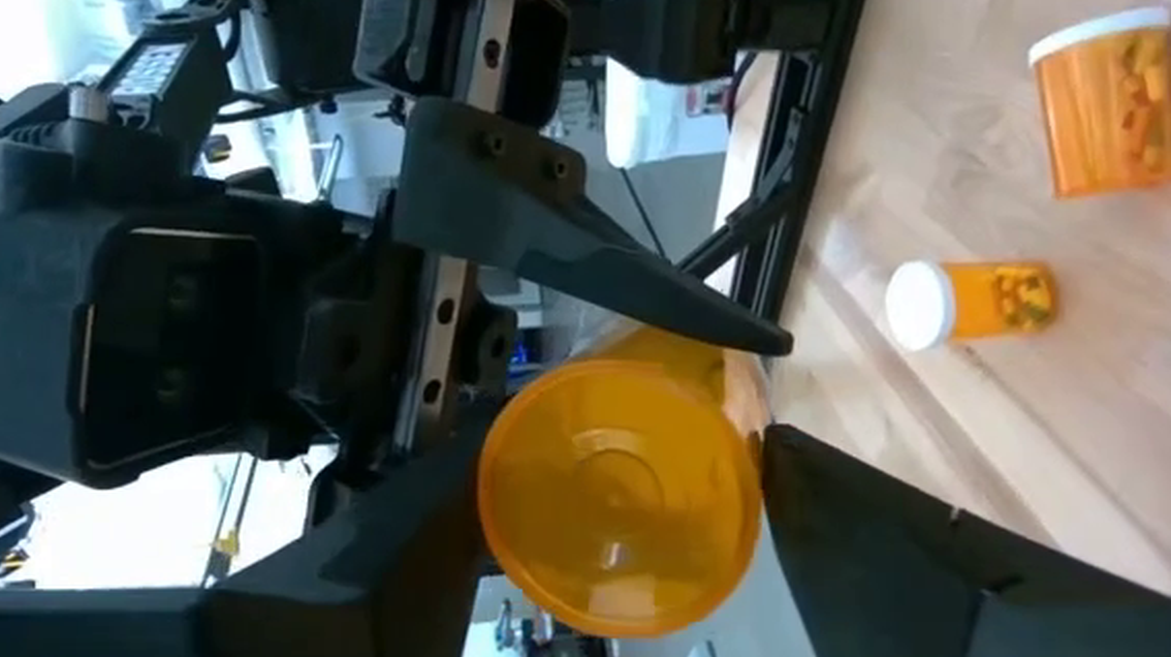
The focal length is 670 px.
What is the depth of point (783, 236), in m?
0.581
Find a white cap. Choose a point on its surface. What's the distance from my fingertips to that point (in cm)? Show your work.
Where the fingertips would meet: at (622, 450), depth ≈ 10.9 cm
White cap: at (920, 290), depth ≈ 33.3 cm
Ahead = object depth - fingertip depth = 33.3 - 10.9 = 22.4 cm
Right of the fingertips ≈ 17.2 cm
Down from the fingertips ≈ -4.2 cm
Straight-line distance = √(ahead² + right² + down²) = √(22.4² + 17.2² + (-4.2)²) = 28.6 cm
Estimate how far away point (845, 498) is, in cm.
7.8
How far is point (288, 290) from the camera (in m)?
0.154
